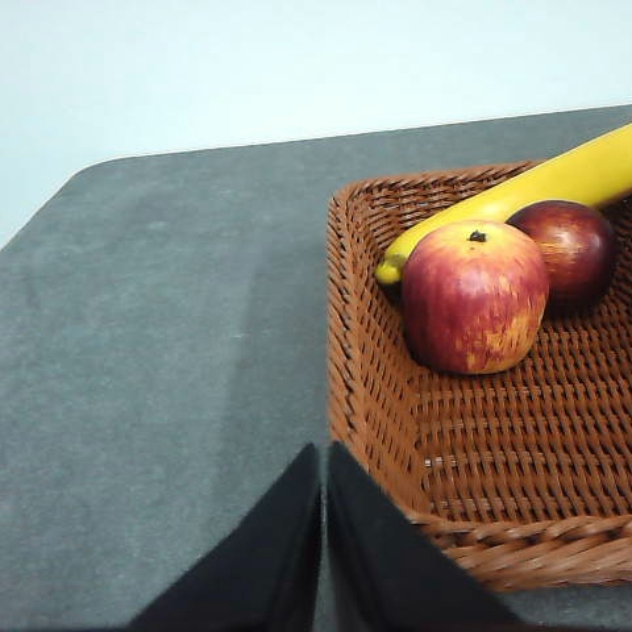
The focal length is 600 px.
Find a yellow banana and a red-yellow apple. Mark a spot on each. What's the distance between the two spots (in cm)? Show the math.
Yellow banana: pixel (623, 161), depth ≈ 33.0 cm
Red-yellow apple: pixel (474, 275), depth ≈ 26.5 cm
Difference across the image ≈ 11.9 cm
Depth difference = 33.0 − 26.5 = 6.5 cm
Total distance = √(difference across the image² + depth difference²) = √(11.9² + 6.5²) = 13.6 cm
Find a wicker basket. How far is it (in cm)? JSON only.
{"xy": [579, 466], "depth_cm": 24.9}
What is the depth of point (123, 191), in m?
0.623
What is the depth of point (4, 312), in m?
0.418
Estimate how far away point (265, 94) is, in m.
0.659
